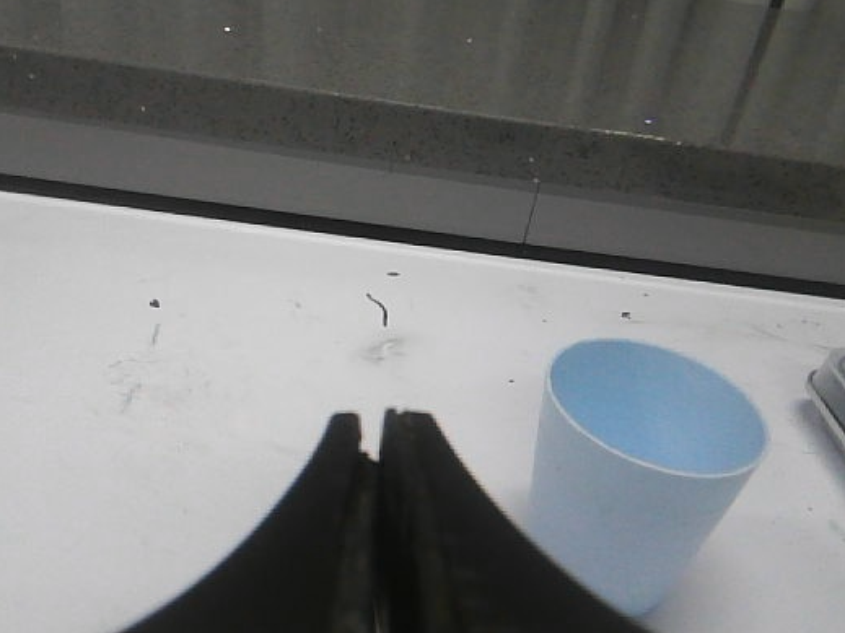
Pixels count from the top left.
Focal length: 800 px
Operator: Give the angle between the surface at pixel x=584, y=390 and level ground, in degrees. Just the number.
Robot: 80
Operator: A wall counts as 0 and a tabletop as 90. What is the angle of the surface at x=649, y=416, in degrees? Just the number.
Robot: 13
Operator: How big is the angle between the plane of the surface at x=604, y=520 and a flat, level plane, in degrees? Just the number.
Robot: 84
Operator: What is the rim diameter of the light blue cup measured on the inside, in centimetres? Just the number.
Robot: 7.2
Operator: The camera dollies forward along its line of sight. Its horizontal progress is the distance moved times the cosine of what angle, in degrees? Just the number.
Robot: 32
